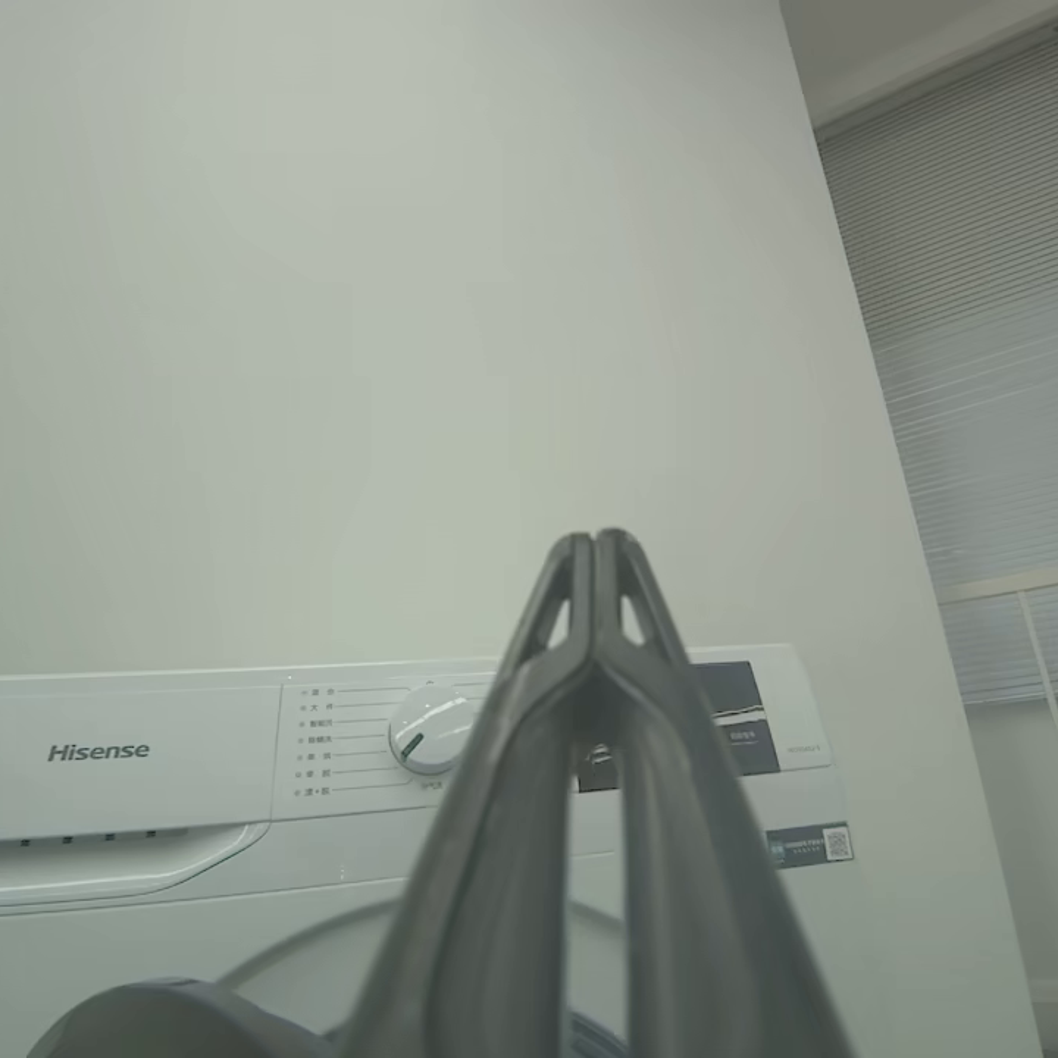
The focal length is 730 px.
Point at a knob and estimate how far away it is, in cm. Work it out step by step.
Position in the image: (434, 717)
Edge pixels: (409, 768), (449, 688)
Apparent span = √((449 - 409)² + (768 - 688)²) = 89 px
Real span ≈ 5.6 cm
Depth = focal length · real span / apparent span = 730 · 5.6 / 89 = 45.9 cm
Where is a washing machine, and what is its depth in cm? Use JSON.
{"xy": [166, 820], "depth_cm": 42.6}
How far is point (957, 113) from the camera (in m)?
2.169
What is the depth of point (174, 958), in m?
0.403
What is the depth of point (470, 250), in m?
1.241
